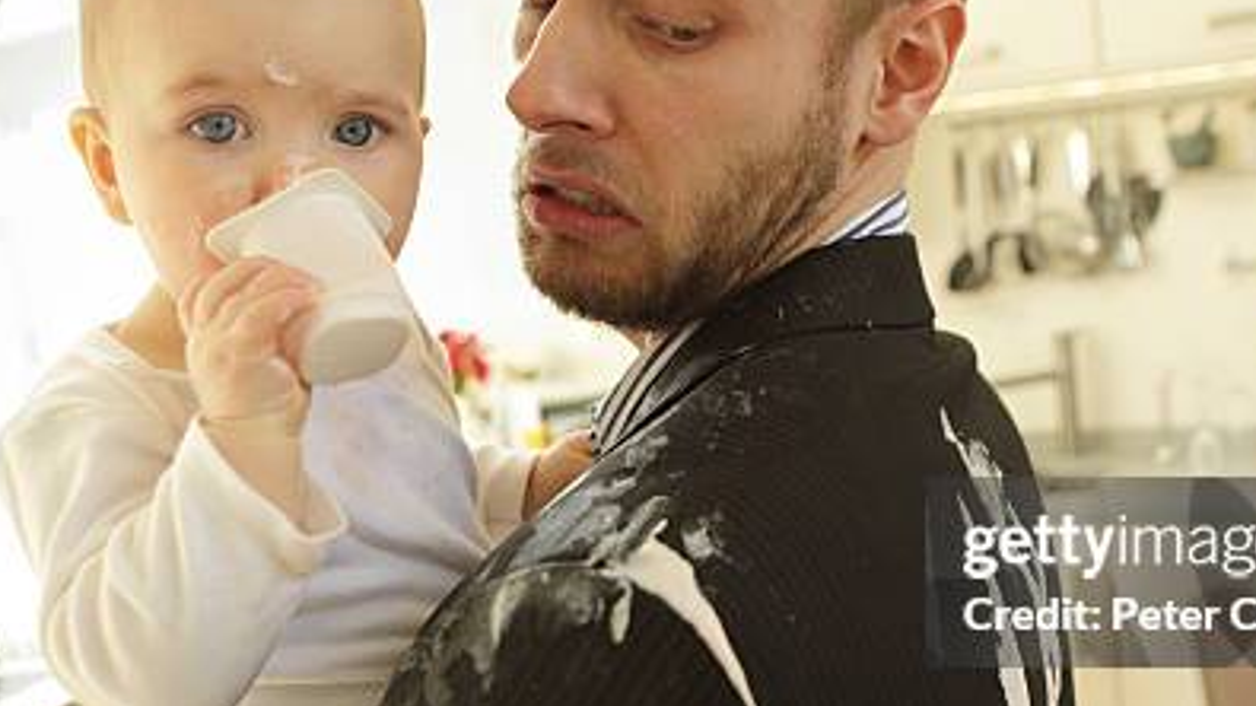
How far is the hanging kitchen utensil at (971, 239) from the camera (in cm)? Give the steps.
Edges: (966, 142), (965, 294)
True span ≈ 38.4 cm
Apparent span = √((966 − 965)² + (294 − 142)²) = 152 px
Focal length ≈ 1410 px
Distance from the camera = focal length × true span / apparent span = 1410 × 38.4 / 152 = 356.2 cm
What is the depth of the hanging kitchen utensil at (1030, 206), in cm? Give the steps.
Edges: (1025, 135), (1032, 276)
True span ≈ 35.0 cm
Apparent span = √((1032 − 1025)² + (276 − 135)²) = 141 px
Distance from the camera = focal length × true span / apparent span = 1410 × 35.0 / 141 = 350.0 cm
